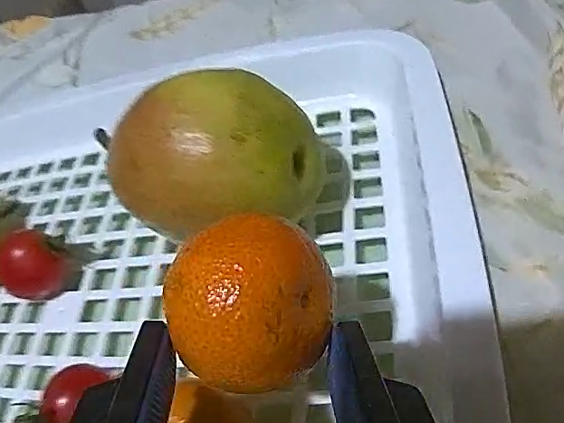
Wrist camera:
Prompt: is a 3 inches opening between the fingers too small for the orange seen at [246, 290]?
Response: No

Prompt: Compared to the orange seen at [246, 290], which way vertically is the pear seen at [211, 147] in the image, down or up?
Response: Up

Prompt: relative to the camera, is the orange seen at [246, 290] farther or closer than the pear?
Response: Closer

